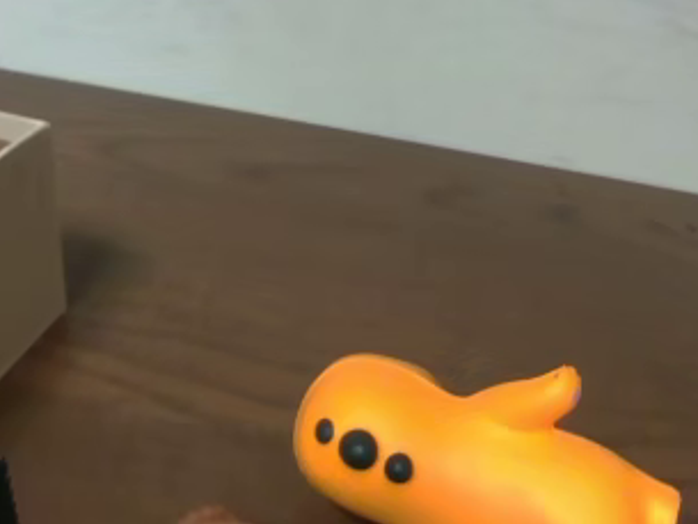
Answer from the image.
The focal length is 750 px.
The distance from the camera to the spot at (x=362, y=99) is sixty-one centimetres.
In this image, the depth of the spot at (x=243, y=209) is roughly forty-nine centimetres.
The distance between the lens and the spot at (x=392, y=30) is fifty-seven centimetres.
